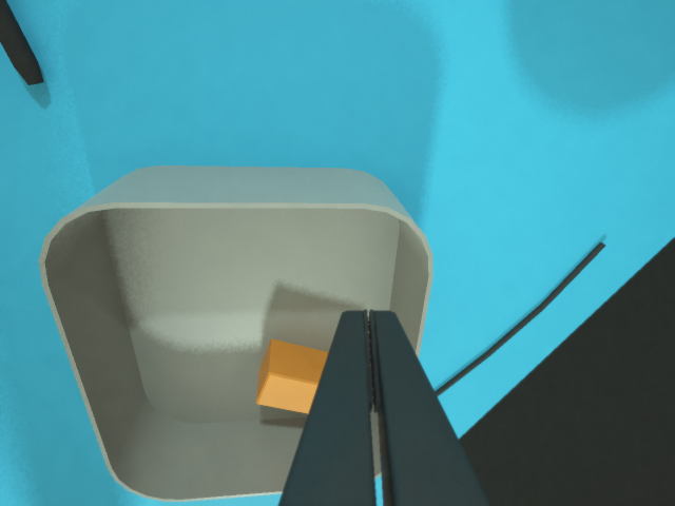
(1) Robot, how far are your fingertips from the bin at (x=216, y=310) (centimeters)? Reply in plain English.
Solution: roughly 12.2 centimetres
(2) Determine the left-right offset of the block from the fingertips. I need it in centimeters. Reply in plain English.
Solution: My estimate is 3.5 centimetres left.
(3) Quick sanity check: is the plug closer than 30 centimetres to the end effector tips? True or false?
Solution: True.
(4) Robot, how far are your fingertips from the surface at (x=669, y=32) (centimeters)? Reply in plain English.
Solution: Close to 19.6 centimetres.
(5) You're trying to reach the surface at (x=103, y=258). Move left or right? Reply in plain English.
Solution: From what I can see, left.
